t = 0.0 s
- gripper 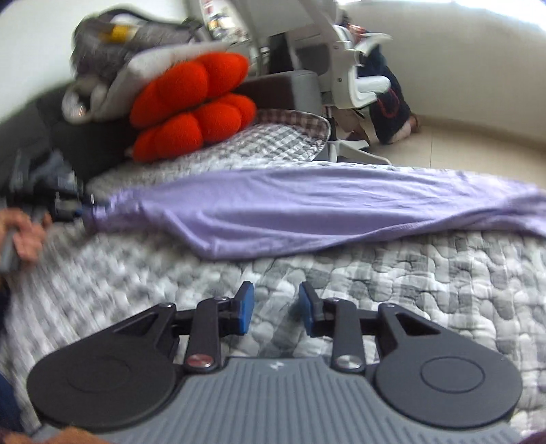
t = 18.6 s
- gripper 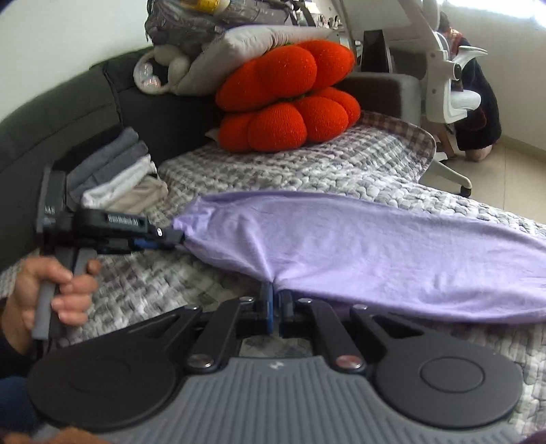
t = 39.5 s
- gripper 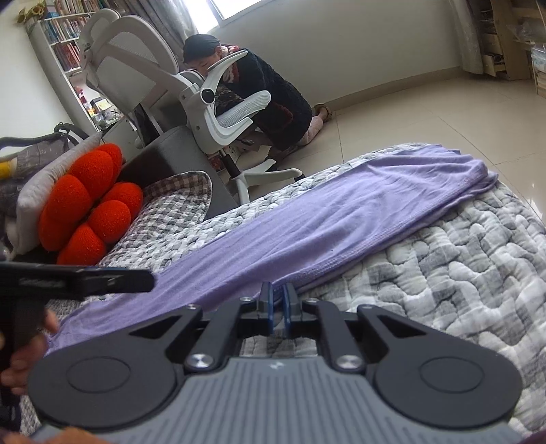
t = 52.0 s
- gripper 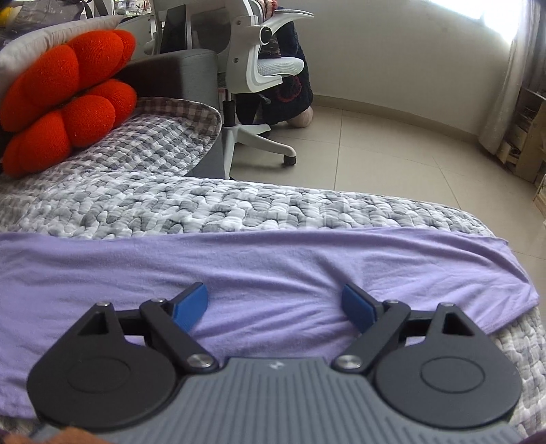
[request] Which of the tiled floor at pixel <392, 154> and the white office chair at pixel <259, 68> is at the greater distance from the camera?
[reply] tiled floor
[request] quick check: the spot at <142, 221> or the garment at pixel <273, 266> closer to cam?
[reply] garment at pixel <273, 266>
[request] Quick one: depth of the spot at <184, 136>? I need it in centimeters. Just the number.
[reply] 49.7
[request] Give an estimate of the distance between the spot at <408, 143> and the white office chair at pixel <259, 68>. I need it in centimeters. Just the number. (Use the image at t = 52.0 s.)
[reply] 115.0
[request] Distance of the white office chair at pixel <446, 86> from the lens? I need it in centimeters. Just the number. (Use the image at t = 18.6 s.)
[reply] 56.6
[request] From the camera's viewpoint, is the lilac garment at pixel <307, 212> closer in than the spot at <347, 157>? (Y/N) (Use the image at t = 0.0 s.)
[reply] Y.
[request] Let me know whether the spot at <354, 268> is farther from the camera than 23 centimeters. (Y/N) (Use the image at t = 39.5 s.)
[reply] N.
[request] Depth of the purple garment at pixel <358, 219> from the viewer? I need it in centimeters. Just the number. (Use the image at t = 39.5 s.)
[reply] 18.3
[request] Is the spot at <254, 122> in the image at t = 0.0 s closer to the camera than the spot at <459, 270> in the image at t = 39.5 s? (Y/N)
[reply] N.
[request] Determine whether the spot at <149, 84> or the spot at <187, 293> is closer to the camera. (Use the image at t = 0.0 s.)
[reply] spot at <187, 293>
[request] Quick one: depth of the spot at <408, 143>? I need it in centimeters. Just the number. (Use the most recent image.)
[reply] 139.1
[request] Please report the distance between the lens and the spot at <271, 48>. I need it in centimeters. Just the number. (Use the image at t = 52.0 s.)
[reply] 72.7
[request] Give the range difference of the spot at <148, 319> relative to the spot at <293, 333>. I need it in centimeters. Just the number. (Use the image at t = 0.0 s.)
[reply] -6.6
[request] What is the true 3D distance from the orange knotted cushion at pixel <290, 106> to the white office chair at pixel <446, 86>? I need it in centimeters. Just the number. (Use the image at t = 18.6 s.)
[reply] 52.9
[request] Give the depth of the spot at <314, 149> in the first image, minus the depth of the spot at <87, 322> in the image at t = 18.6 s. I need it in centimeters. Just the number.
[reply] 39.9
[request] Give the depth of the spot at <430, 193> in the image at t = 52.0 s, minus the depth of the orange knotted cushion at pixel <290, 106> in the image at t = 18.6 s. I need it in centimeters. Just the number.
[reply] 46.9
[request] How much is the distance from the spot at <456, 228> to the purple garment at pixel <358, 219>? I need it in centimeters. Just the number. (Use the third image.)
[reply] 7.4
